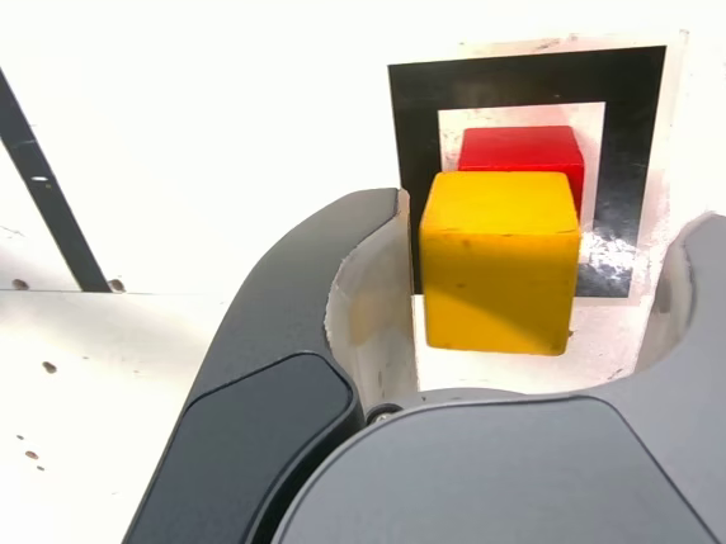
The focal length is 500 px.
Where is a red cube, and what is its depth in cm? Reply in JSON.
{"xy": [523, 145], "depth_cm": 17.3}
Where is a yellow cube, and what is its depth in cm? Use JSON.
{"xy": [500, 260], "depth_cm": 12.7}
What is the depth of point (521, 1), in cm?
16.9
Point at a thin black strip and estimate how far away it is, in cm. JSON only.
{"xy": [46, 181], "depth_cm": 24.2}
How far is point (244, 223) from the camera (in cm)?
23.5
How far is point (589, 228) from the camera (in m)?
0.208
